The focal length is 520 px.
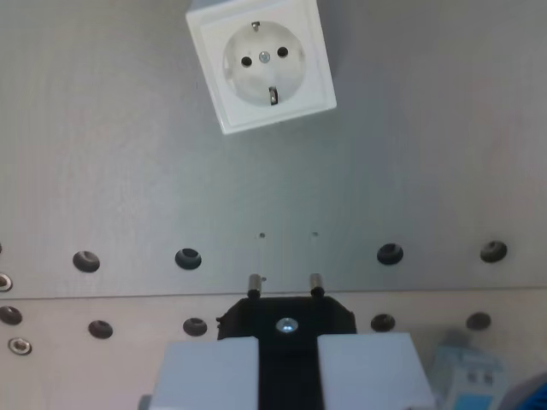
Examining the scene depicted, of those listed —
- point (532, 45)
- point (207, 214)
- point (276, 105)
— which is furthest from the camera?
point (207, 214)

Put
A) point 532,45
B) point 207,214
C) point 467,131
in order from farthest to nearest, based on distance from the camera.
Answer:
point 207,214 > point 467,131 > point 532,45

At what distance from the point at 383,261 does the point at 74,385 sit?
26.3 centimetres

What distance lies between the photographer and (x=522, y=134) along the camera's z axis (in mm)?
323

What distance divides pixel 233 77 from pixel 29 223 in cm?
18.3

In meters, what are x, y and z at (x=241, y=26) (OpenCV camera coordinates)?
(-0.015, -0.088, 0.242)

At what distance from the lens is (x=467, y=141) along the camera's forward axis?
324mm

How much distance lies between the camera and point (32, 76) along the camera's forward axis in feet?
0.996

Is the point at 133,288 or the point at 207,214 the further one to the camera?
the point at 133,288

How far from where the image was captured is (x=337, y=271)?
0.369 meters

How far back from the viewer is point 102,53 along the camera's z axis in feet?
0.975

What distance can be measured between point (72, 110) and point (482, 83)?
244mm

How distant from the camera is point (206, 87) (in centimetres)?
30.6

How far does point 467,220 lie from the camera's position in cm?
35.1

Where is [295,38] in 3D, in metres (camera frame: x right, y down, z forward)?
(0.010, -0.084, 0.248)

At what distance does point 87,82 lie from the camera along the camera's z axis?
30.5 centimetres

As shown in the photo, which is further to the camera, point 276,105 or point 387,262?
point 387,262

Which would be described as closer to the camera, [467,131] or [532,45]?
[532,45]

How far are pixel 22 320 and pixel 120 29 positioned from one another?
22.9 cm

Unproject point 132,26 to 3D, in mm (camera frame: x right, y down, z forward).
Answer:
(-79, -105, 290)

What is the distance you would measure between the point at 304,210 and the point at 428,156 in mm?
86

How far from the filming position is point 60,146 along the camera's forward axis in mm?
323

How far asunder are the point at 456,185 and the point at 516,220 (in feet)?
0.170
